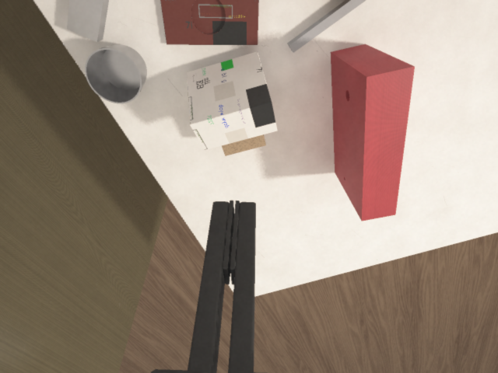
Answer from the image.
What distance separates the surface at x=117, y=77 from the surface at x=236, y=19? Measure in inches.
6.9
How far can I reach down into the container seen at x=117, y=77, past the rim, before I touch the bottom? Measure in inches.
1.6
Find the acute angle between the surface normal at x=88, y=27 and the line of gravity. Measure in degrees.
0
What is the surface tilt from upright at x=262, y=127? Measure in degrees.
66
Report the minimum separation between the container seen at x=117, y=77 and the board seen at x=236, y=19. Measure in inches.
1.5
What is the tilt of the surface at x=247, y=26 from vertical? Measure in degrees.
90
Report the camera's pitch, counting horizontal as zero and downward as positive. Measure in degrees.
54
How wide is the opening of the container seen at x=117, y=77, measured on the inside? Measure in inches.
2.4
